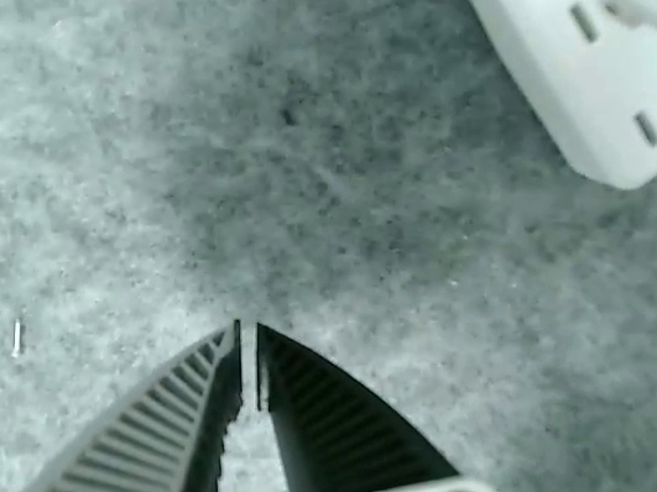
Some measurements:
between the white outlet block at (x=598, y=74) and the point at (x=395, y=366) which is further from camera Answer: The farther one is the point at (x=395, y=366).
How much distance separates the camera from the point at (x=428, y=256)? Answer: 12.8 centimetres.
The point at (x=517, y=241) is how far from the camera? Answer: Depth: 12.7 centimetres.
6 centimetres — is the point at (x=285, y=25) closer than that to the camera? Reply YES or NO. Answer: NO
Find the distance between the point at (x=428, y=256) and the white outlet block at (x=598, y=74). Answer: 5.0 centimetres
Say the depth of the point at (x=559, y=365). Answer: Somewhere near 13.5 centimetres.
